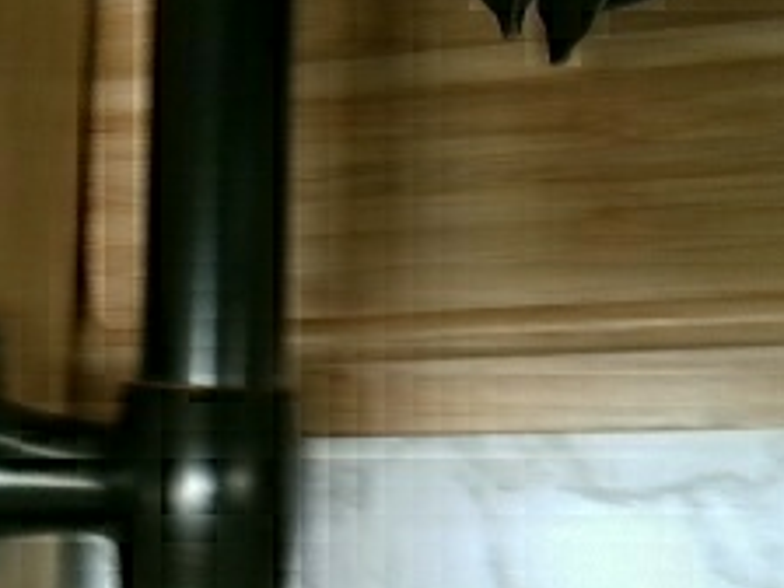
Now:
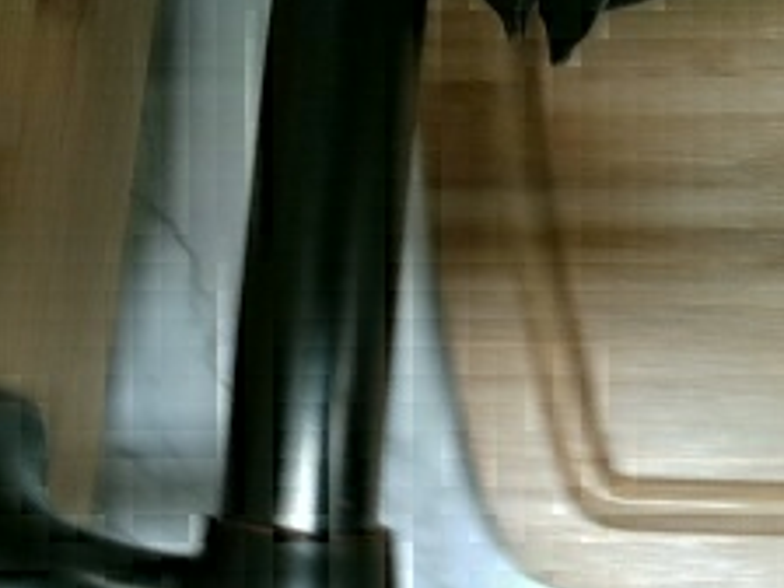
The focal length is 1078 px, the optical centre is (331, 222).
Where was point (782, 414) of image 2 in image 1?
hidden
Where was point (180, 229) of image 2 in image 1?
out of view
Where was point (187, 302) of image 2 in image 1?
out of view
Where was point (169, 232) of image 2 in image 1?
out of view
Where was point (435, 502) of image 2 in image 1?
out of view
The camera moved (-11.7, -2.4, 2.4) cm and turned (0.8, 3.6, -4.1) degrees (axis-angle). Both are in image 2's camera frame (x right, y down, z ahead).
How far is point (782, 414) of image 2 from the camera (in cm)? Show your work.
Match in image 1: hidden, so can't triangulate
Depth ≈ 20.1 cm
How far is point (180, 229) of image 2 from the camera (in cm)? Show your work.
Match in image 1: out of view, so can't triangulate
Depth ≈ 23.7 cm
